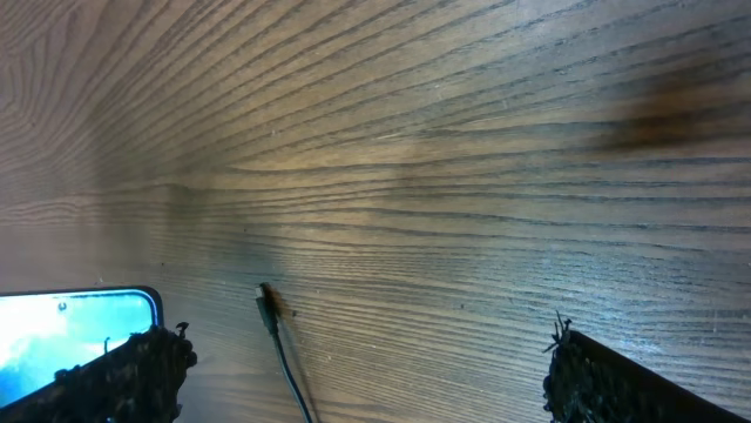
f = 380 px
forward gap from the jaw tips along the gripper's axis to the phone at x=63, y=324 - 2.3 in
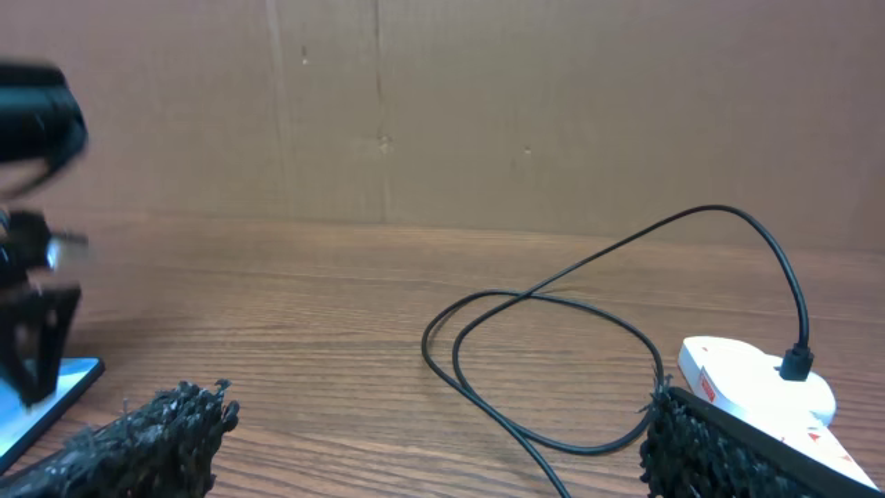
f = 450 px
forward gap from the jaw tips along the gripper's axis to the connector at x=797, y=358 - 6.3 in
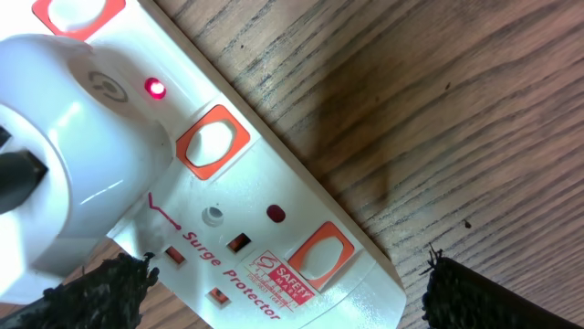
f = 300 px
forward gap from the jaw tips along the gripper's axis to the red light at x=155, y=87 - 0.8 in
